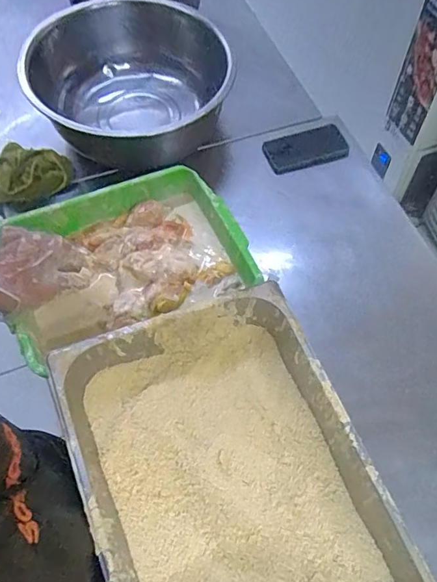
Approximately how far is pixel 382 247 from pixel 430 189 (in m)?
1.153

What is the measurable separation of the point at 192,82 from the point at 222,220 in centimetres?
41.7

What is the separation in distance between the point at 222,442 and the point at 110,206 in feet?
1.414

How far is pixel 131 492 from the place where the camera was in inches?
22.82

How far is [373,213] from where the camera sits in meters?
0.905

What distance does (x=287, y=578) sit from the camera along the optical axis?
0.537 meters

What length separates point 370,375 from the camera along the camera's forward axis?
2.448 feet

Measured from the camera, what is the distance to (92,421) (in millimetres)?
615

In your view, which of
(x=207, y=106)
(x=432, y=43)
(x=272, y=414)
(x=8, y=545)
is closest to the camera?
(x=8, y=545)

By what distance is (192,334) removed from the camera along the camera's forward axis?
2.140 feet

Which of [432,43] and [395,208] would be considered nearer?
[395,208]

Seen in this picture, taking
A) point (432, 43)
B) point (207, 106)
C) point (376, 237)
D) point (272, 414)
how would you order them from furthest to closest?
point (432, 43) > point (207, 106) > point (376, 237) > point (272, 414)

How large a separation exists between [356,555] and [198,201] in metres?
0.578

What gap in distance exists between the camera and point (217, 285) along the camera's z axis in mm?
735

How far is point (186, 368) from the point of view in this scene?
0.661m

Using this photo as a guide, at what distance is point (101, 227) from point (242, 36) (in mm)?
735

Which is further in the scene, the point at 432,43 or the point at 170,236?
the point at 432,43

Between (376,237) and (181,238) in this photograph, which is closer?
(181,238)

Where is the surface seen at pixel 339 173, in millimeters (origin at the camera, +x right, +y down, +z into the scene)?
(246, -228, 978)

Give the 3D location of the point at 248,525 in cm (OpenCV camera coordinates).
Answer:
(3.8, 30.5, 56.0)

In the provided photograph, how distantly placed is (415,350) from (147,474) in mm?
466

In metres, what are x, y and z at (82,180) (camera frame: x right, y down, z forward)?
(-0.258, -0.202, 0.965)

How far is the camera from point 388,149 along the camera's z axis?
192.1 cm
